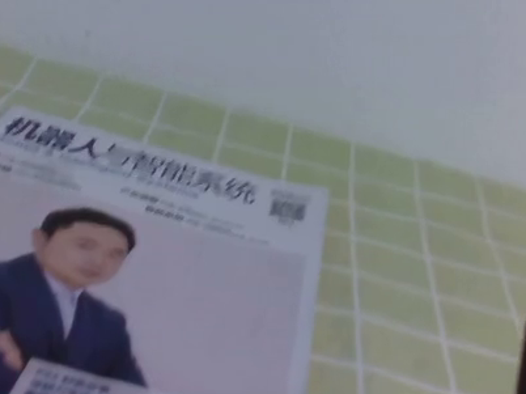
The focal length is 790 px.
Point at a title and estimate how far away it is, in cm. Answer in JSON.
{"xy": [134, 162], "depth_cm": 48.0}
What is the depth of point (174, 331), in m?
0.37
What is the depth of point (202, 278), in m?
0.41
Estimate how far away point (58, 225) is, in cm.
40.8
